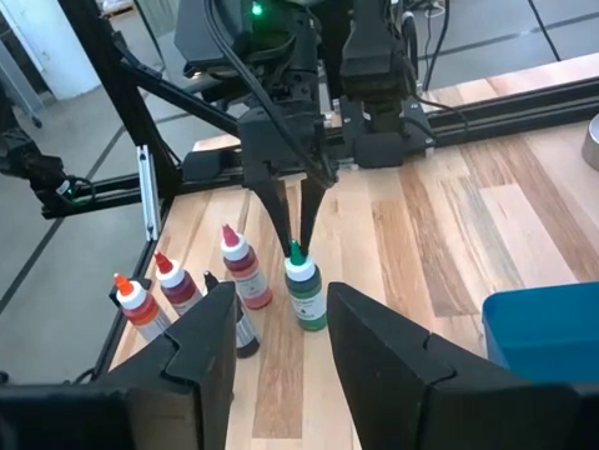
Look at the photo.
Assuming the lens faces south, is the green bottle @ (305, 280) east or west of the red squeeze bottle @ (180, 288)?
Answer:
west
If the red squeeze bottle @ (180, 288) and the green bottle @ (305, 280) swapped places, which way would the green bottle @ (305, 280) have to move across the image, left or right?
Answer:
left
